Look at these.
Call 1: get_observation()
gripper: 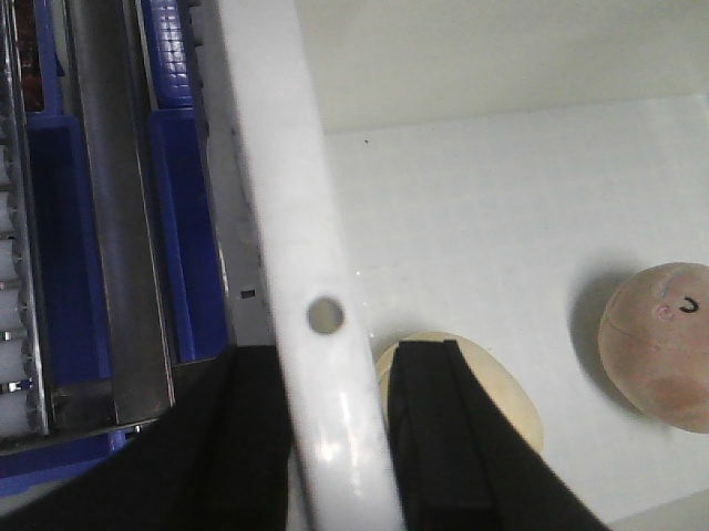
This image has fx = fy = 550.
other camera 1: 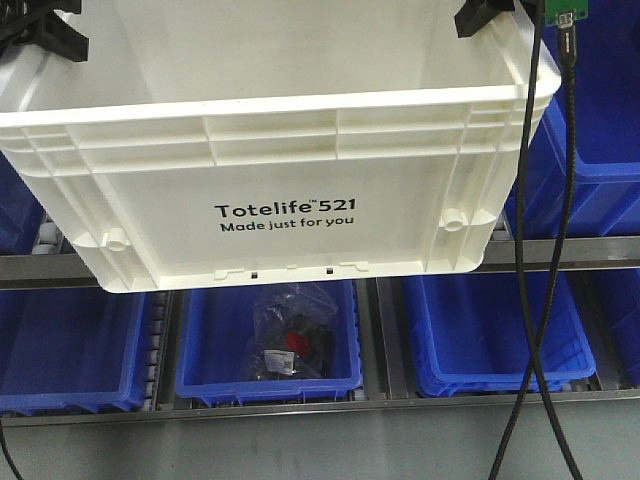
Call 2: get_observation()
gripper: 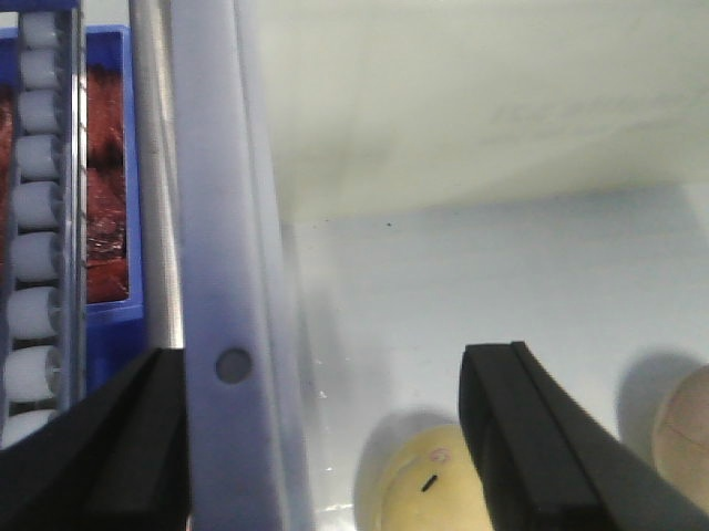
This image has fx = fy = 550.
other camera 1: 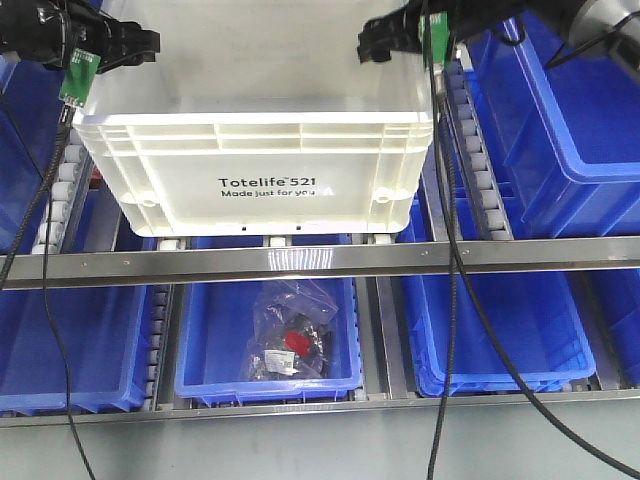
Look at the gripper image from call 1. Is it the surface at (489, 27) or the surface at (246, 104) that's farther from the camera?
surface at (489, 27)
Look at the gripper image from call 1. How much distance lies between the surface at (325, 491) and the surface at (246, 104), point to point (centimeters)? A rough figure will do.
6
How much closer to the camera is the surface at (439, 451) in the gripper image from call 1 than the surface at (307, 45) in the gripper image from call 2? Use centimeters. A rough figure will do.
12
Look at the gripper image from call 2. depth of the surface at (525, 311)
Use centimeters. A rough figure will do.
34
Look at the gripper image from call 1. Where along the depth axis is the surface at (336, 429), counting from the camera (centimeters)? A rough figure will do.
8
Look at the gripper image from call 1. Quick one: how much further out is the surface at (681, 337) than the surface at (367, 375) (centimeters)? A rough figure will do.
19
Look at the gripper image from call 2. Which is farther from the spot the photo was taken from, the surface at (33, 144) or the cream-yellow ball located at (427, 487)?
surface at (33, 144)
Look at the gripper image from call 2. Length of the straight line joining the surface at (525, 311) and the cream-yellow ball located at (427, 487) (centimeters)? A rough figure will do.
14
